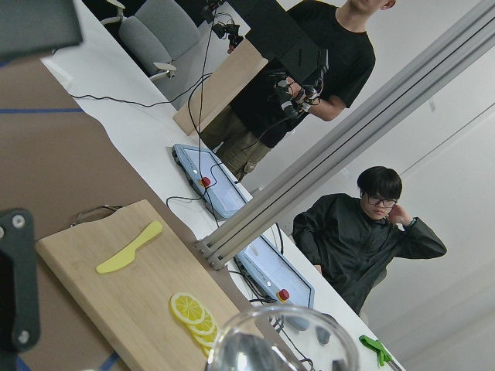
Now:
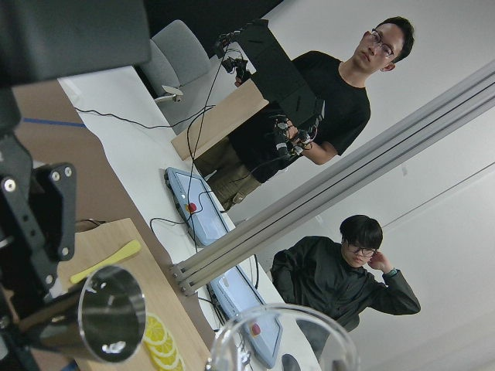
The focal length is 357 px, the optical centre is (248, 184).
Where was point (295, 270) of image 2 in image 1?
[316, 231]
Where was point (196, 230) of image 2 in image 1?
[214, 204]
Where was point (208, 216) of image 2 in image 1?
[223, 189]
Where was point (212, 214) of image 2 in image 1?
[226, 186]
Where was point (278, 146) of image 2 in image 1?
[283, 106]
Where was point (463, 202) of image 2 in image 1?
[479, 138]
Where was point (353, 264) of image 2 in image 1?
[374, 217]
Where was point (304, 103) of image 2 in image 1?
[306, 56]
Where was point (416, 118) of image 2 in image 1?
[441, 45]
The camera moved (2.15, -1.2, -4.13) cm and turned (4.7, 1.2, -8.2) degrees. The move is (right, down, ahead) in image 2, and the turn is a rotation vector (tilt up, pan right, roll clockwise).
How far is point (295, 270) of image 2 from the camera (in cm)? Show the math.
Same point in image 1: (316, 231)
Lens distortion: small
Corrected for the turn = (316, 231) rotated by (-4.7, -1.2, 8.2) degrees = (300, 270)
Disparity in x = 300 - 295 = 5 px, too small to triangulate
Depth ~ 182.8 cm
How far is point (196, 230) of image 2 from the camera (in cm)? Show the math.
Same point in image 1: (214, 204)
Lens distortion: small
Corrected for the turn = (214, 204) rotated by (-4.7, -1.2, 8.2) degrees = (202, 228)
Disparity in x = 202 - 196 = 6 px, too small to triangulate
Depth ~ 109.7 cm
